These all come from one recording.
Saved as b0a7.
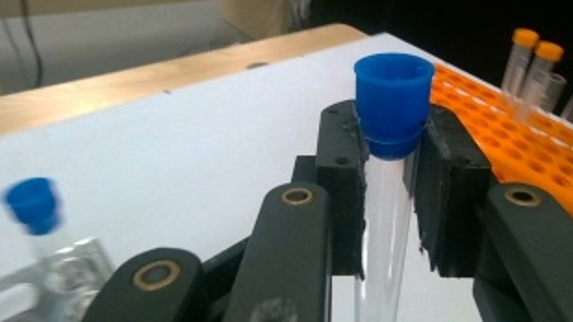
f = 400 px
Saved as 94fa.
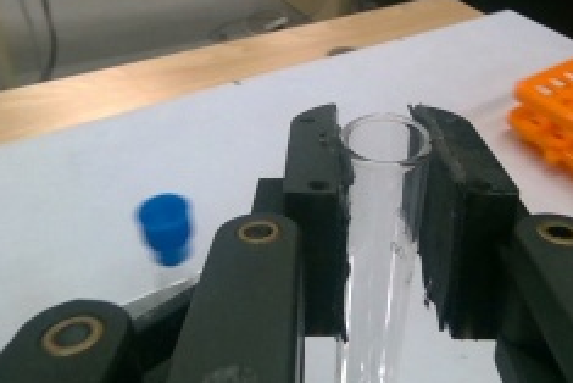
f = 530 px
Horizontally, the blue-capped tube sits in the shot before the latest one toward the right.
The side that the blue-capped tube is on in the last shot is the left.
